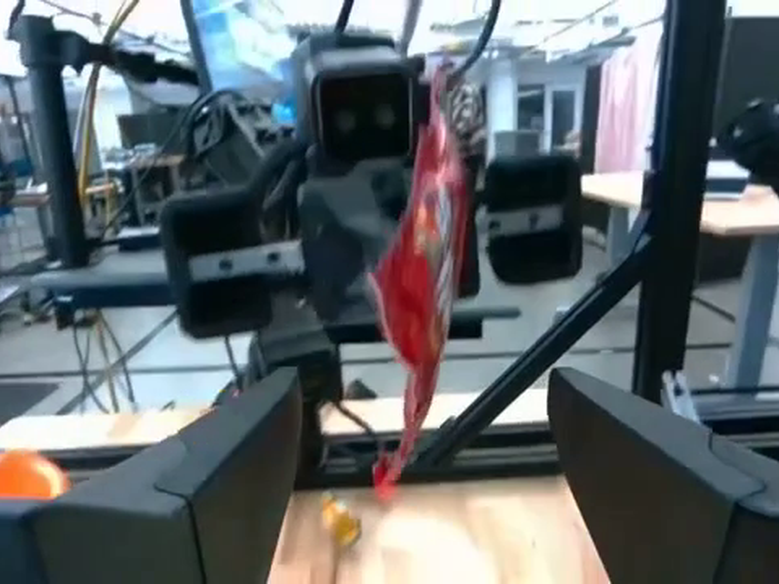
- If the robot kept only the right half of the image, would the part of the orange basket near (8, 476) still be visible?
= no
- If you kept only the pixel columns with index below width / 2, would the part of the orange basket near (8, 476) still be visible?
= yes
